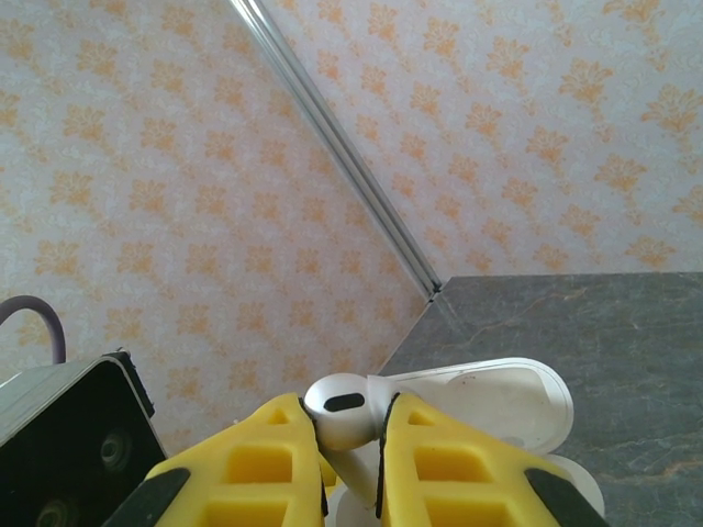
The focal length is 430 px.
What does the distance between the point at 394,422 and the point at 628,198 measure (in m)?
0.59

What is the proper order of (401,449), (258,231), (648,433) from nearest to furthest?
(401,449) < (648,433) < (258,231)

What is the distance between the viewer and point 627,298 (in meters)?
0.57

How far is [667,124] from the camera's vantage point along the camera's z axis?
46.2cm

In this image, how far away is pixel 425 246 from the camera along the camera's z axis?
2.887 feet

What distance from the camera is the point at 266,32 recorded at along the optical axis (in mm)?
729

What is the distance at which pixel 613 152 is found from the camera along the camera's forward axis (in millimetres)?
517

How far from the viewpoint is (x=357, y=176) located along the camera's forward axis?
0.82 m

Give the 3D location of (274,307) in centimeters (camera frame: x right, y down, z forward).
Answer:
(-14.0, 8.2, 73.7)

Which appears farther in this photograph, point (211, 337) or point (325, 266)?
point (325, 266)

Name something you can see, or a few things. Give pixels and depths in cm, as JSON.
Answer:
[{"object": "white earbud", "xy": [337, 405], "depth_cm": 8.7}]

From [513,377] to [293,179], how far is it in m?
0.71

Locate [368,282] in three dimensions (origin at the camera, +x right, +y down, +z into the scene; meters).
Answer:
(0.025, 0.045, 0.855)

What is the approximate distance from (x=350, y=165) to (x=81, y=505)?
76.5 cm

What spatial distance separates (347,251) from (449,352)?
0.27m

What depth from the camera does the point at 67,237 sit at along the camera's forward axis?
56.9cm

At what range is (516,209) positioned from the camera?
2.194 feet

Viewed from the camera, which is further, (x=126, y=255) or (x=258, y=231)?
(x=258, y=231)
